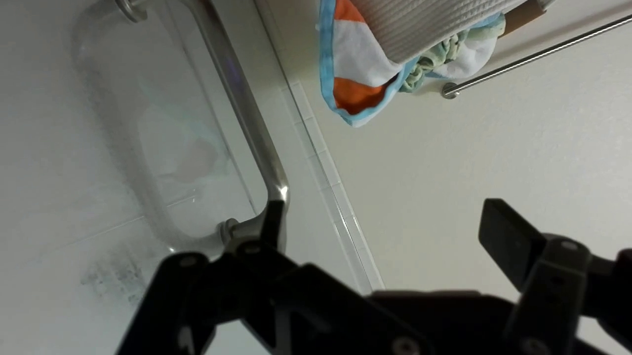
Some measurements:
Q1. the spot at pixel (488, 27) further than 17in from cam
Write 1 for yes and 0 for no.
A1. 1

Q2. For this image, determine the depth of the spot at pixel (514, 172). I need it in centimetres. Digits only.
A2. 109.6

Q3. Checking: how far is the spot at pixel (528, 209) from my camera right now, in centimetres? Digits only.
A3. 111.2

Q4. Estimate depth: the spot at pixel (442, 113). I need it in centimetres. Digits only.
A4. 108.3

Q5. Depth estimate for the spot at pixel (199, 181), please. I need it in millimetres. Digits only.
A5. 341

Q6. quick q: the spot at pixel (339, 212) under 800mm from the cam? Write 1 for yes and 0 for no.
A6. 0

